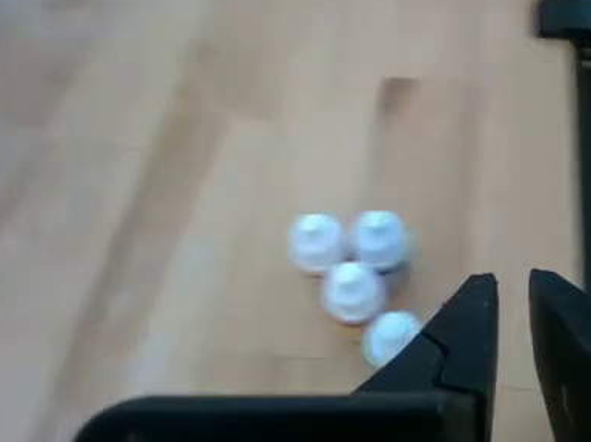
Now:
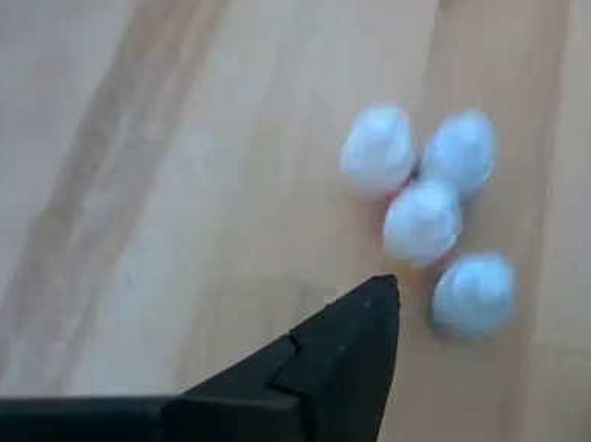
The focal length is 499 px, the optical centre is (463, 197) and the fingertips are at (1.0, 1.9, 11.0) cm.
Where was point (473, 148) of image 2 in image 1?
[380, 231]
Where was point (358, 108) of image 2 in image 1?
[308, 212]
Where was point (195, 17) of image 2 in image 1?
[191, 160]
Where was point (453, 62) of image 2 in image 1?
[388, 168]
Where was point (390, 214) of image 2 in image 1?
[323, 289]
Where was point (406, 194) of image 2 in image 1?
[332, 273]
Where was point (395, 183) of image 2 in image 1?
[324, 266]
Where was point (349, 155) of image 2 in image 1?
[290, 250]
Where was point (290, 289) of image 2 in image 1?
[263, 357]
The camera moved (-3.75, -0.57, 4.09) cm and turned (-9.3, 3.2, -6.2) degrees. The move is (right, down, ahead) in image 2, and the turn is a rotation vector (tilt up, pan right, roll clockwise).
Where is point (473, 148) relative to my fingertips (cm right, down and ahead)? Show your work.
In image 1: (380, 231)
Lens distortion: small
Corrected for the turn = (380, 231) rotated by (9.3, -3.2, 6.2) degrees = (352, 139)
Disparity in x = 352 - 473 = -121 px
Pixels from centre = 352 - 463 = -111 px
Depth = (focal length · move right - pixels from centre · move ahead) / disparity = (499 · (-3.75) - (-111) · 4.09) / (-121) = (-1871.25 - (-453.99)) / (-121) = -1417.26 / (-121) = 11.7 cm
Right of the camera = (x - centre x) · depth / focal length = (473 - 463) · 11.7 / 499 = 0.2 cm
Down from the camera = (y - centre y) · depth / focal length = (148 - 197) · 11.7 / 499 = -1.1 cm
From the fingertips = (right, down, depth) - fingertips = (0.2, -1.1, 11.7) - (1.0, 1.9, 11.0) = (-0.8, -3.0, 0.7) cm
If I closed now, would that point be between the fingertips? no
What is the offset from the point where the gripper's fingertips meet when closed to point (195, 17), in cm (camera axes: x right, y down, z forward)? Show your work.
In image 1: (191, 160)
Lens distortion: small
Corrected for the turn = (191, 160) rotated by (9.3, -3.2, 6.2) degrees = (155, 41)
Disparity in x = 155 - 195 = -40 px
Pixels from centre = 155 - 463 = -308 px
Depth = (focal length · move right - pixels from centre · move ahead) / disparity = (499 · (-3.75) - (-308) · 4.09) / (-40) = (-1871.25 - (-1259.72)) / (-40) = -611.53 / (-40) = 15.3 cm
Right of the camera = (x - centre x) · depth / focal length = (195 - 463) · 15.3 / 499 = -8.2 cm
Down from the camera = (y - centre y) · depth / focal length = (17 - 197) · 15.3 / 499 = -5.5 cm
From the fingertips = (right, down, depth) - fingertips = (-8.2, -5.5, 15.3) - (1.0, 1.9, 11.0) = (-9.2, -7.4, 4.3) cm
If I closed now, would that point be between the fingertips? no
